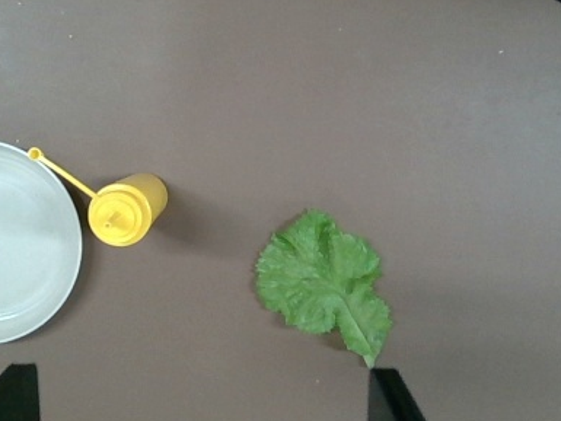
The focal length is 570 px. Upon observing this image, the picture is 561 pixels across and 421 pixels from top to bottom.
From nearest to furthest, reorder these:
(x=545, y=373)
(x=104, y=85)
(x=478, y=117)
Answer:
1. (x=104, y=85)
2. (x=478, y=117)
3. (x=545, y=373)

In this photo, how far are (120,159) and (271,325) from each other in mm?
228

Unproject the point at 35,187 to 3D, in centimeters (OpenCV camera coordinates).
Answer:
(-24.1, -2.3, 53.9)

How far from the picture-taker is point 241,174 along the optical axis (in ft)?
1.856

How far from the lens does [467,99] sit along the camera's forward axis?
580 mm

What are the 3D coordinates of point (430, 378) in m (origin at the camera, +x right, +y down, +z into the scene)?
(0.156, 0.175, 0.612)

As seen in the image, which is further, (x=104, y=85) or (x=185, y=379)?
(x=185, y=379)

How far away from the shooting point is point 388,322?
591mm

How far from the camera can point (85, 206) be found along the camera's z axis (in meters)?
0.550

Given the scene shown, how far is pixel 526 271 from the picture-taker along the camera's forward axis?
608mm

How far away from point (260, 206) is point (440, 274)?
201 mm

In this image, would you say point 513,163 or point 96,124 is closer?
point 96,124

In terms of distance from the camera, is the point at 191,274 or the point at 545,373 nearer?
the point at 191,274

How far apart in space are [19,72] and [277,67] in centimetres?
25.4

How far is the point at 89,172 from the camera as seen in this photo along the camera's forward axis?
550 mm

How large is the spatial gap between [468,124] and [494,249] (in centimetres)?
13.3

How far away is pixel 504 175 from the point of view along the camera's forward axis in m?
0.593

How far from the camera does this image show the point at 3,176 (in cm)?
53.5

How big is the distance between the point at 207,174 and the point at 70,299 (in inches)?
7.40

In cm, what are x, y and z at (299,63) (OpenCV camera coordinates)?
(1.9, -14.7, 55.8)

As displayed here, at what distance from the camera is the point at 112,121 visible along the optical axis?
0.546 metres

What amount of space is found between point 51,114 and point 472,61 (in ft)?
1.398

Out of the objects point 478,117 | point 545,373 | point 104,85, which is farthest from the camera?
point 545,373
